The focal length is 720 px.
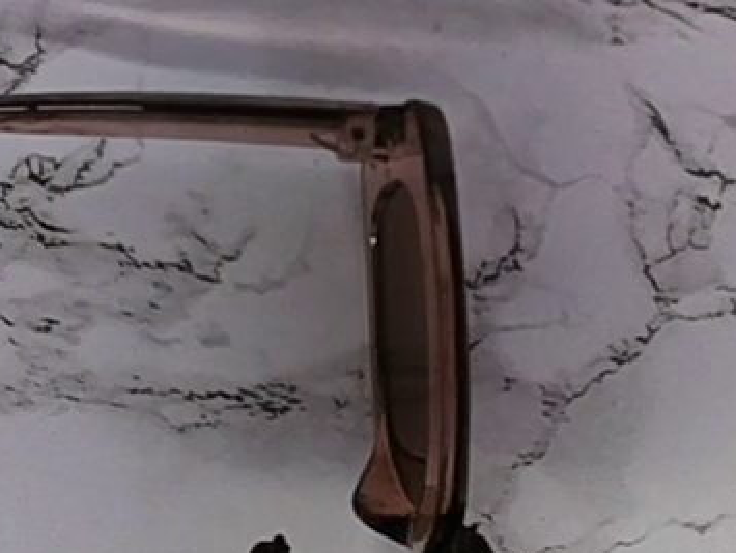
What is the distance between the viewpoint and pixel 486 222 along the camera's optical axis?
0.138 meters

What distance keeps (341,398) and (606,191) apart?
6.8cm

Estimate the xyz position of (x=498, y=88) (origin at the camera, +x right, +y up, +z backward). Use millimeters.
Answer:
(27, 38, -140)

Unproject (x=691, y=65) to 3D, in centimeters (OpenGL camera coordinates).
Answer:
(7.5, 4.7, -14.8)

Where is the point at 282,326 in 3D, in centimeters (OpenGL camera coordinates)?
(-1.6, -0.9, -13.1)

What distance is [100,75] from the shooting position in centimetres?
12.7

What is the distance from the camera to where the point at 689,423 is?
0.472 feet

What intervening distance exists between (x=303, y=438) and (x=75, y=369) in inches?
1.74

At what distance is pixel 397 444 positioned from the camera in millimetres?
127

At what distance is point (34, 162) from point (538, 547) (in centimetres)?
12.5

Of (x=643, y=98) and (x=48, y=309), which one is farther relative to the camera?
(x=643, y=98)

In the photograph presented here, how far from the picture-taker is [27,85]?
4.92 inches

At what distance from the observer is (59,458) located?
0.405 feet

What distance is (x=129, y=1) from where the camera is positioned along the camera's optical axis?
0.129 metres

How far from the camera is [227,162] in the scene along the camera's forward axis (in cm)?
13.1

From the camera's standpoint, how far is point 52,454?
123 mm

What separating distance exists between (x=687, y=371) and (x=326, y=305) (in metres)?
0.079

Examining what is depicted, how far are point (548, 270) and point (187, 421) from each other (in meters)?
0.075

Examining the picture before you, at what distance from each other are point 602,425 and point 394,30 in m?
0.091
